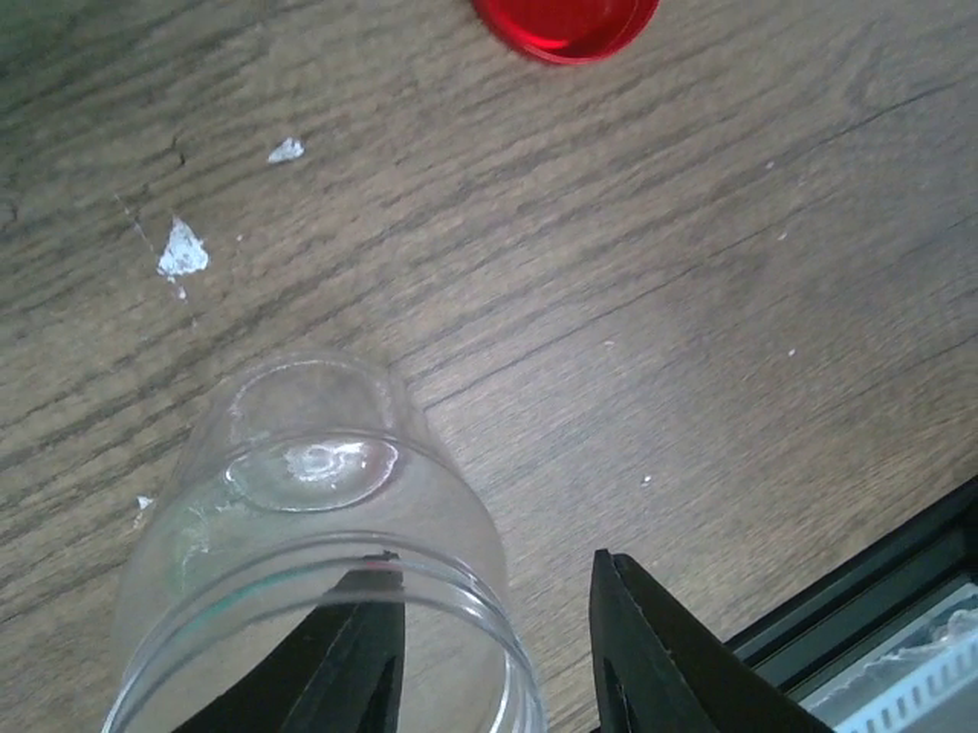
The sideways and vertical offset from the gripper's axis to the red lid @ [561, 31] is 2.0 cm to the right and 9.0 cm up.
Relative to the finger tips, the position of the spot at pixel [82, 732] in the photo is lower.
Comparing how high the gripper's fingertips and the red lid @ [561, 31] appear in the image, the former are lower.
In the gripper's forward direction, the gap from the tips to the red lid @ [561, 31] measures 14.4 cm.
